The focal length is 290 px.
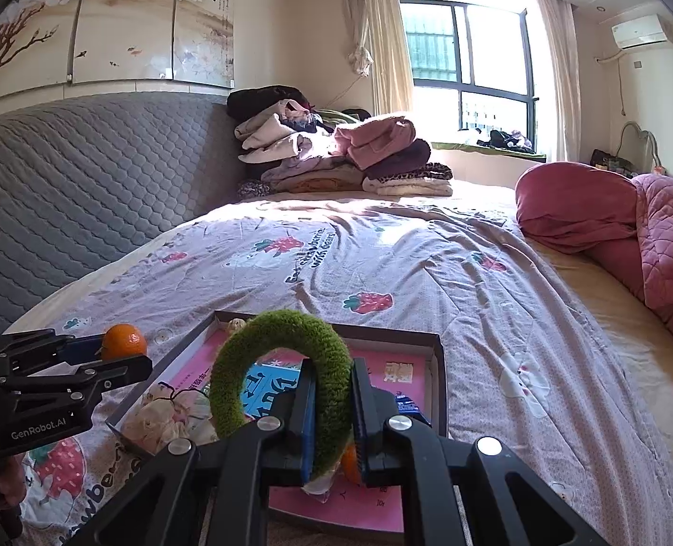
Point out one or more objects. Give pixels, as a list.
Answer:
- green ring (282, 340)

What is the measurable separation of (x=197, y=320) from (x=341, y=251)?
0.319 m

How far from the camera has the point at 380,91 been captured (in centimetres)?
221.3

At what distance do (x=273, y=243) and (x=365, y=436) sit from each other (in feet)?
2.028

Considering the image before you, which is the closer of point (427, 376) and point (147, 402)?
point (147, 402)

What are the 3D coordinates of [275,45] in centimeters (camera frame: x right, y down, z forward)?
(-53.3, -205.6, 197.9)

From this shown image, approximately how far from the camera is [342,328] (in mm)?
345

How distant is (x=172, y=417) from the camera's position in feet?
0.656

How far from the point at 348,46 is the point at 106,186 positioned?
2524 millimetres

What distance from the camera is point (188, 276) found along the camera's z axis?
21.31 inches

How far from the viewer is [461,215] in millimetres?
781

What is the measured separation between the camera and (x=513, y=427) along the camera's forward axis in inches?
8.18

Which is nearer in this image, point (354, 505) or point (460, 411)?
point (354, 505)

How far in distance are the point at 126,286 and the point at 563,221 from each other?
1.040 meters

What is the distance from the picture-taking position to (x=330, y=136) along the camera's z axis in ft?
4.583

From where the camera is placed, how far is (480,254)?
53.3cm

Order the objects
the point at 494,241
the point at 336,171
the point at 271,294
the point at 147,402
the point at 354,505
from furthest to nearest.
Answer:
the point at 336,171, the point at 494,241, the point at 271,294, the point at 147,402, the point at 354,505

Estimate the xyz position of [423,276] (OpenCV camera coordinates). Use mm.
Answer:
(151, 4, 492)
